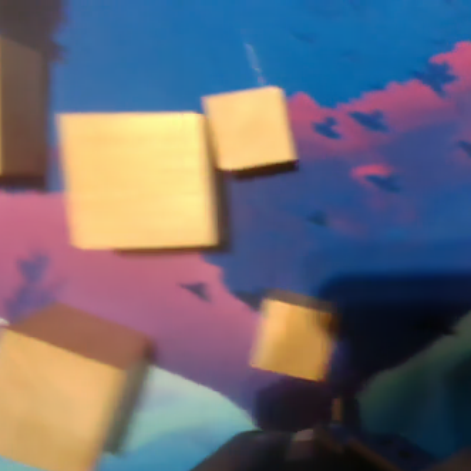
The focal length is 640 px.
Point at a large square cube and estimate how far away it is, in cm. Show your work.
Pixel: (138, 170)
Edges: (66, 183), (215, 178)
Size in the image = √((215 - 66)² + (183 - 178)²) = 149 px
Actual size ≈ 5.4 cm
Depth = focal length × actual size / size in the image = 640 × 5.4 / 149 = 23.2 cm
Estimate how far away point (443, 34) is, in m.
0.283
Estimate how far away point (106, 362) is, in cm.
24.4
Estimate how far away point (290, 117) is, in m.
0.284
